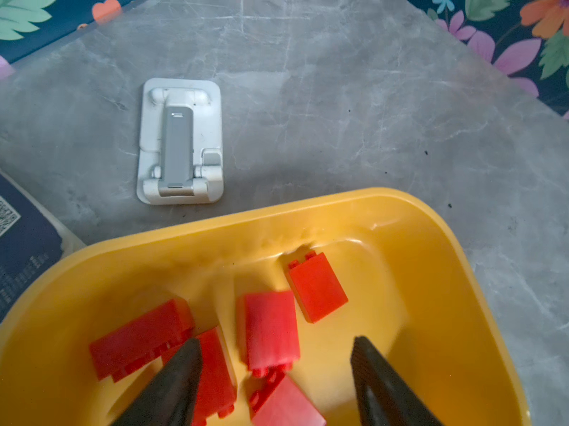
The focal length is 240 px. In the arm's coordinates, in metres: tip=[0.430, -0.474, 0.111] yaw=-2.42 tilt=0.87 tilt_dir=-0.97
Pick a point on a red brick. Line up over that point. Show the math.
Red brick: pixel (270, 328)
Spot straight below the gripper: (267, 340)
Gap right in the image ≈ 0.002 m
Gap up in the image ≈ 0.006 m
Image right, in the arm's axes = (cos(yaw), sin(yaw)) = (cos(-2.42), sin(-2.42)) = (-0.751, -0.661)
Image up, in the arm's axes = (-sin(yaw), cos(yaw)) = (0.661, -0.751)
Move = gap right × image right + gap up × image up = 0.002 × (-0.751, -0.661) + 0.006 × (0.661, -0.751) = (0.002, -0.006) m
New position = tip + move = (0.430, -0.474) + (0.002, -0.006) = (0.432, -0.480) m
Length of the move = √(0.002² + (-0.006)²) = 0.006 m
Already lined up (within 0.02 m)? 0.006 < 0.02, so yes
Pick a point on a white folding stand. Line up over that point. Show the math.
White folding stand: pixel (180, 142)
Spot straight below the gripper: (267, 340)
Gap right in the image ≈ -0.070 m
Gap up in the image ≈ 0.131 m
Image right, in the arm's axes = (cos(yaw), sin(yaw)) = (cos(-2.42), sin(-2.42)) = (-0.751, -0.661)
Image up, in the arm's axes = (-sin(yaw), cos(yaw)) = (0.661, -0.751)
Move = gap right × image right + gap up × image up = -0.070 × (-0.751, -0.661) + 0.131 × (0.661, -0.751) = (0.139, -0.052) m
New position = tip + move = (0.430, -0.474) + (0.139, -0.052) = (0.569, -0.526) m
Length of the move = √(0.139² + (-0.052)²) = 0.148 m
Already lined up (within 0.02 m)? 0.148 ≥ 0.02, so no
